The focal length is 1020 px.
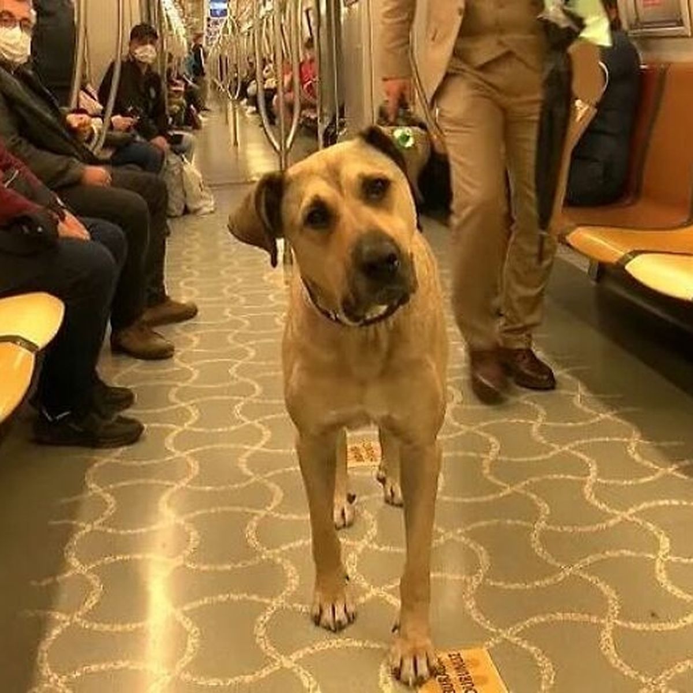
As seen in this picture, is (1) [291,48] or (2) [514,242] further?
(1) [291,48]

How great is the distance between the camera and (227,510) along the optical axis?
243 cm

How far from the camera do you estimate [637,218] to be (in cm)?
368

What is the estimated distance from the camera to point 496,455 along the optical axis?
2674mm

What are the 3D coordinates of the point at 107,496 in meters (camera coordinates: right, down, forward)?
(-0.59, 0.37, 2.53)

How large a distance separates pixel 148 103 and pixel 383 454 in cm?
458

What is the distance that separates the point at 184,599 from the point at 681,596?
0.96 meters

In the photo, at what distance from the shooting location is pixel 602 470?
255 cm

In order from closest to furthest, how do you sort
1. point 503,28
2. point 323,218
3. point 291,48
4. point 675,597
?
point 323,218 → point 675,597 → point 503,28 → point 291,48

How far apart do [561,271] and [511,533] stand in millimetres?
2535

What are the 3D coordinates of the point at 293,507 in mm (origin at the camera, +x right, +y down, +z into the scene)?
(-125, 381, 2418)

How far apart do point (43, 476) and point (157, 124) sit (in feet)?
14.3

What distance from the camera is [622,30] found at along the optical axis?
4.19m

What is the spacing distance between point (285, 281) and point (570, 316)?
1.44 metres

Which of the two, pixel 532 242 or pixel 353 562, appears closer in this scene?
pixel 353 562

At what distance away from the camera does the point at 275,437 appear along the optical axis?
2871 millimetres

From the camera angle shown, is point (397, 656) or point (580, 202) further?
point (580, 202)

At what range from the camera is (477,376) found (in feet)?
10.1

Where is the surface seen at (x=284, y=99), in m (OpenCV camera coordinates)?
(-0.32, -1.27, 5.25)

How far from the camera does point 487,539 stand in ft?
7.28

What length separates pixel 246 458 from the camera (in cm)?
274

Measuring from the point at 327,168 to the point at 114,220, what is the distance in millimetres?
1898

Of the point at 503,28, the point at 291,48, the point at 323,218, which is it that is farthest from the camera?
the point at 291,48
